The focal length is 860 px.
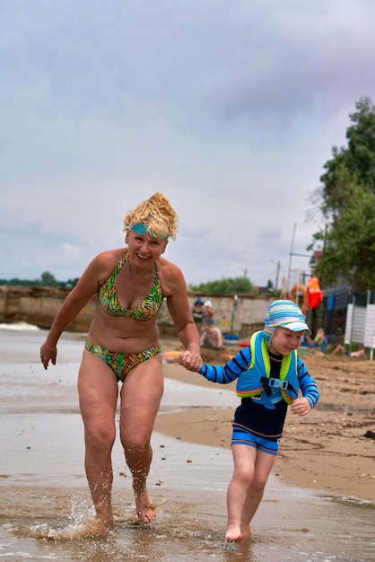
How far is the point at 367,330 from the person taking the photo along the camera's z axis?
82.2 feet

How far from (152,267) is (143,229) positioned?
0.27 meters

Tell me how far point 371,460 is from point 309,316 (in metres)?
31.8

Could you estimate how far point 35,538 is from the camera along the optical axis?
15.3ft

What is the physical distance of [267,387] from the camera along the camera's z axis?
190 inches

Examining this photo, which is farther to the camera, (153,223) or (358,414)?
(358,414)

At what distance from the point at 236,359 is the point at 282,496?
160 cm

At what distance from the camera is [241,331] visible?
46.0 metres

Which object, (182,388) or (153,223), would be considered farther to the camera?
(182,388)

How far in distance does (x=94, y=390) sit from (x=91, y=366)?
0.53 ft

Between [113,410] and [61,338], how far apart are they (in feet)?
101

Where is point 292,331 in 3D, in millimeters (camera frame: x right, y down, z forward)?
(584, 283, 4793)

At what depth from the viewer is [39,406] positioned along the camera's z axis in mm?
10672

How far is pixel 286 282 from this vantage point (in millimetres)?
35281

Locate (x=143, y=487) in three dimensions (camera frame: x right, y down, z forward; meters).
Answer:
(-0.26, 1.24, 5.14)

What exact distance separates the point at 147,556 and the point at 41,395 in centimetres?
780

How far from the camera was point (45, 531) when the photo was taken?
482 cm

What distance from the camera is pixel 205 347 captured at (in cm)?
2452

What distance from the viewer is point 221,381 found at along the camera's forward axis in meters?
4.84

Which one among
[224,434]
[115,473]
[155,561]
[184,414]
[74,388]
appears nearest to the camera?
[155,561]

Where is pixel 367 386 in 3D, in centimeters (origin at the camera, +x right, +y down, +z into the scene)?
(316, 185, 1505)

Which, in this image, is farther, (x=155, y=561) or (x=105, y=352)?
(x=105, y=352)

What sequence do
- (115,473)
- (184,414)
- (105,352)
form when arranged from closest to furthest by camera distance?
(105,352)
(115,473)
(184,414)
